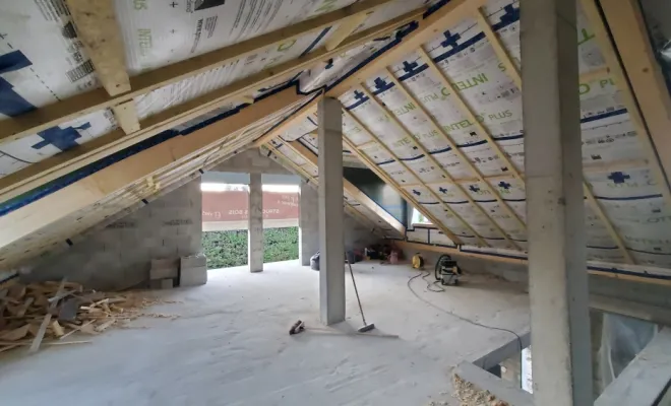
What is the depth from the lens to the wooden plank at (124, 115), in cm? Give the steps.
Opposite edges: (122, 103), (132, 133)
True span across the line of sight: about 12.9 cm
Span in pixels = sqrt((132 - 122)^2 + (133 - 103)^2) = 32 px
Focal length: about 320 px
Distance = focal length * true span / span in pixels = 320 * 12.9 / 32 = 129.0 cm
